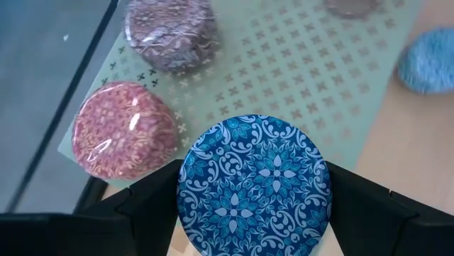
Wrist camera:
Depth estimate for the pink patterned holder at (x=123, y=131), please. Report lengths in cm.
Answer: Approx. 13.5 cm
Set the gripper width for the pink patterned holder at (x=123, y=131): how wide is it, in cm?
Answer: Approx. 6.3 cm
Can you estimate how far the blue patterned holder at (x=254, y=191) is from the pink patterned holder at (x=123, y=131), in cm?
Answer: Approx. 8.9 cm
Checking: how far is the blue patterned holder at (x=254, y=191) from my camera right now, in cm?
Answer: Approx. 8.8 cm
